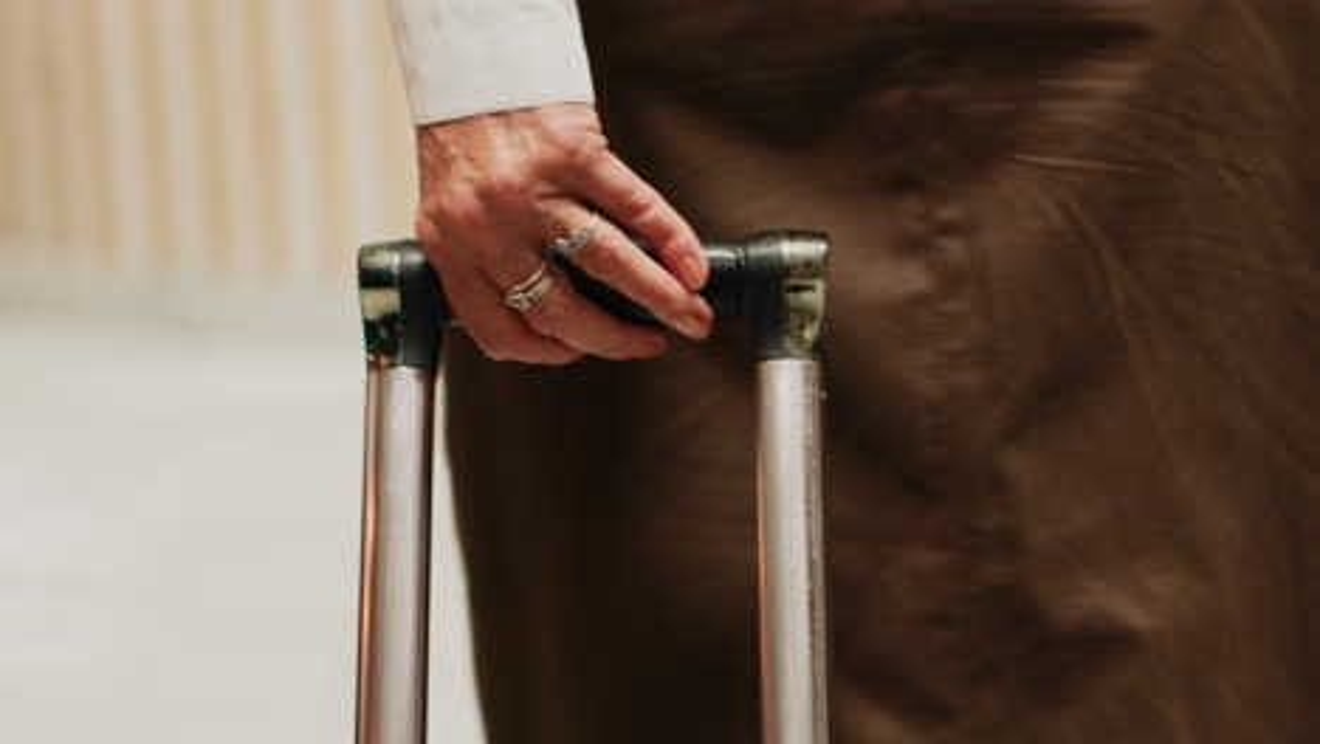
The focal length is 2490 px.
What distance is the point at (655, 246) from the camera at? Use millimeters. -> About 843 mm.
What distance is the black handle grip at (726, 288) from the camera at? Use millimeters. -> About 848 mm.
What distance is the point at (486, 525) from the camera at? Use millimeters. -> About 1042 mm.
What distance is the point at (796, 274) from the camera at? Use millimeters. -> About 828 mm.
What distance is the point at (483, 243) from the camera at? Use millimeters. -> About 845 mm.
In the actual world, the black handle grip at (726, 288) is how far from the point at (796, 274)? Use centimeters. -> Close to 3.1 cm.
